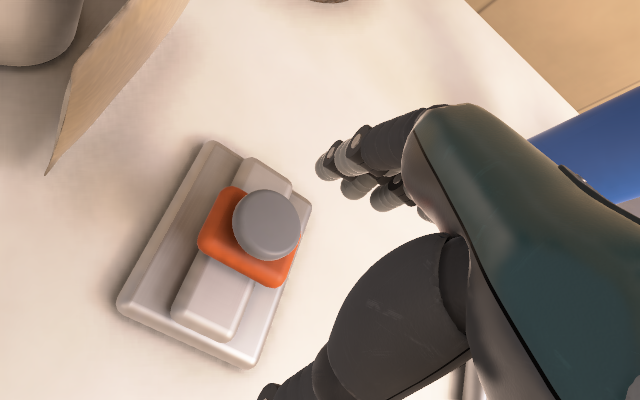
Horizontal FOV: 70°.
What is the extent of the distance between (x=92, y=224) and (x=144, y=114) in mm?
90

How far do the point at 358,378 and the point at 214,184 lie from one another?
0.780ft

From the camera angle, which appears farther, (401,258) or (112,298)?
(112,298)

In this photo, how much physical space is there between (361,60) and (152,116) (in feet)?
0.813

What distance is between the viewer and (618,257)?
0.073 meters

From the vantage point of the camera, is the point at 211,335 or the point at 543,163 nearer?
the point at 543,163

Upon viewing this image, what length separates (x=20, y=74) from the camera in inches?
11.49

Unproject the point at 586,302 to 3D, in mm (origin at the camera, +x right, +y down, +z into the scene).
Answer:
(41, 16, 70)

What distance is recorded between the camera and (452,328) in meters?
0.094

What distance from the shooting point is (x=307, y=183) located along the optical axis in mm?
395

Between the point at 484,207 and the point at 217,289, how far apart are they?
219mm

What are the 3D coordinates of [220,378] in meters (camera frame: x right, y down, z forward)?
(-0.065, 0.116, 0.299)

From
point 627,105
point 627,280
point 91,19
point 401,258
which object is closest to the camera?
point 627,280

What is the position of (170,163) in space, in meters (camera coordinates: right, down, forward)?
(-0.107, -0.026, 0.329)

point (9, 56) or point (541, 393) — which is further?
point (9, 56)

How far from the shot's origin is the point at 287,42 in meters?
0.439

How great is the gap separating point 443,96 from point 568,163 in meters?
0.166

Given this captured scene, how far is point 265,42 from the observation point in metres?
0.422

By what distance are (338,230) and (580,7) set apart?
648 millimetres

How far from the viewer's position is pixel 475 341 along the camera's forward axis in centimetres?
8.5

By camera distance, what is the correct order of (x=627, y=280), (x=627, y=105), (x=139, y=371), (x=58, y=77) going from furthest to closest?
1. (x=627, y=105)
2. (x=58, y=77)
3. (x=139, y=371)
4. (x=627, y=280)

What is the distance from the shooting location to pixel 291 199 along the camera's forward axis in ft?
1.179

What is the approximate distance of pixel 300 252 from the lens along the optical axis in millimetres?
367
